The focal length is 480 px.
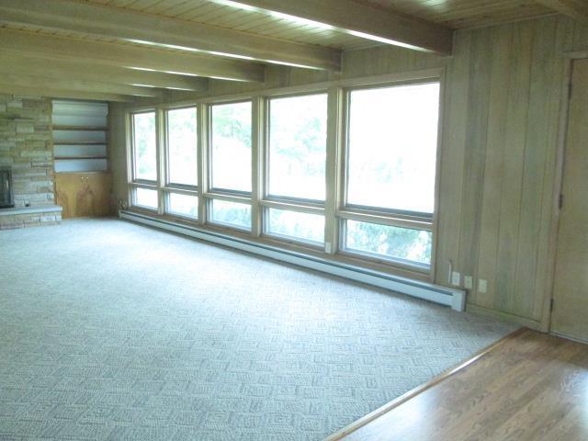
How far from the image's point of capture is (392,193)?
4965 millimetres

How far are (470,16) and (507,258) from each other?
1.95 m

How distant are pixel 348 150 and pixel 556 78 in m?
2.23

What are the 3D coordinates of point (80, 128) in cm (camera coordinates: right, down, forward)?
(-419, -181, 946)

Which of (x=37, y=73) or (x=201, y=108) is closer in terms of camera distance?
(x=37, y=73)

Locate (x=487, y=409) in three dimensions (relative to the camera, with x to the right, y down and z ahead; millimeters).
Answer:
(1068, 1042, 2662)

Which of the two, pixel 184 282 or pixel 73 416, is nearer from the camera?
pixel 73 416

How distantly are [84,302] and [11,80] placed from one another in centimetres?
397

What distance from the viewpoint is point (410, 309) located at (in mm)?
4320

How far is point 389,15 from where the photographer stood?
3621 mm

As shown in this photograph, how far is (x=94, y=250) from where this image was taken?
657 centimetres

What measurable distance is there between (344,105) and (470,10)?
73.4 inches

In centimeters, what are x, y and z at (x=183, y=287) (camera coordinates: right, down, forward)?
(-113, 68, 491)

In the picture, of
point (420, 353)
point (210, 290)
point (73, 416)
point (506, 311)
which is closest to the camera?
point (73, 416)

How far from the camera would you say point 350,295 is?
15.4ft

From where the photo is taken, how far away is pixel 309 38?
4.59 m

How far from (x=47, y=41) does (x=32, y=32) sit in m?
0.14

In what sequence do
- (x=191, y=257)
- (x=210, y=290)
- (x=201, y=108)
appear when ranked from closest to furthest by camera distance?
(x=210, y=290) < (x=191, y=257) < (x=201, y=108)

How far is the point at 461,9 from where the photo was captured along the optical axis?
3586 mm

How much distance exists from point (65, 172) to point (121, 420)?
795 cm

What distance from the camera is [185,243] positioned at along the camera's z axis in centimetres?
709

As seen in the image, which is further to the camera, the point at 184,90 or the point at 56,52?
the point at 184,90

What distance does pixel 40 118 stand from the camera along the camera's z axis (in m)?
8.61
